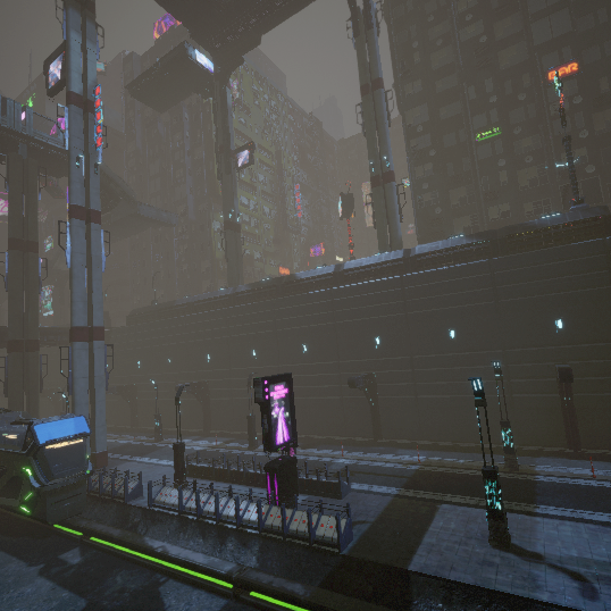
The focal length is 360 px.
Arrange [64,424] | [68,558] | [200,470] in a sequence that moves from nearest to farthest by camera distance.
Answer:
1. [68,558]
2. [64,424]
3. [200,470]

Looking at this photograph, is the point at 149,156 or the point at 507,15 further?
the point at 149,156

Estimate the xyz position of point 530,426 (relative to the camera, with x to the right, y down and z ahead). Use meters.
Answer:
(13.96, 7.48, 22.04)

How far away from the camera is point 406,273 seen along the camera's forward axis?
2703cm

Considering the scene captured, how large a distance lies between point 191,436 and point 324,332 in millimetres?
16437

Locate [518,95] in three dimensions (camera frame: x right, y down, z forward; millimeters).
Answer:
(19731, -19352, 33214)

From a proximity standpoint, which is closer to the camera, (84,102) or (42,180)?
(84,102)

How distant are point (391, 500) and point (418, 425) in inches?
405

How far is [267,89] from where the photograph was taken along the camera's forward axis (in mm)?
71759

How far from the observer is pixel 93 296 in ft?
89.9

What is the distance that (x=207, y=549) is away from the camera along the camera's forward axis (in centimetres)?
1519

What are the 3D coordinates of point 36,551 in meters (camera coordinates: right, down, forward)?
(-12.56, 11.53, 17.29)

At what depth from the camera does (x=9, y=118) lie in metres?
35.2

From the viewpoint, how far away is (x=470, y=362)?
23.9 m

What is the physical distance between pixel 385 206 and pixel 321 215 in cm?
4806

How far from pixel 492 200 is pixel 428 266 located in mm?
12213

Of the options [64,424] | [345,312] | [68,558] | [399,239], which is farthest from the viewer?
[399,239]

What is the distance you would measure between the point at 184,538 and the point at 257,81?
3003 inches

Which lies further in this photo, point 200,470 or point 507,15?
point 507,15

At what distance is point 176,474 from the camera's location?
20.6m

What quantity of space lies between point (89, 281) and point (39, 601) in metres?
20.2

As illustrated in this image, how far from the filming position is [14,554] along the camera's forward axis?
1719 cm

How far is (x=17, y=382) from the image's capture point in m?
31.6
